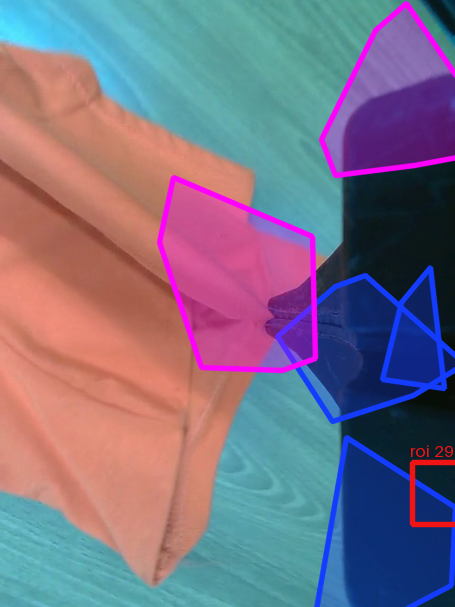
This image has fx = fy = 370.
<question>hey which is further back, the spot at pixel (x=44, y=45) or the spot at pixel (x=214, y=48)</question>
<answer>spot at pixel (x=214, y=48)</answer>
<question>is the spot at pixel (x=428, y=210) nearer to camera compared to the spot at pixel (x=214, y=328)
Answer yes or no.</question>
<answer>yes</answer>
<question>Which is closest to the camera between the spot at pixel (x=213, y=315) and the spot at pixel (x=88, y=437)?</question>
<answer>spot at pixel (x=88, y=437)</answer>
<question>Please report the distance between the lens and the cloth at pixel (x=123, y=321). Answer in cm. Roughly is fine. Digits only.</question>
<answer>22</answer>
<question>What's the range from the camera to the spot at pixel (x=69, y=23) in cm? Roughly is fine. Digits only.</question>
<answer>22</answer>
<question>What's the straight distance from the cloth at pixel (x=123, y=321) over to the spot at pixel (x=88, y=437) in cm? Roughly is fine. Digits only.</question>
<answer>7</answer>
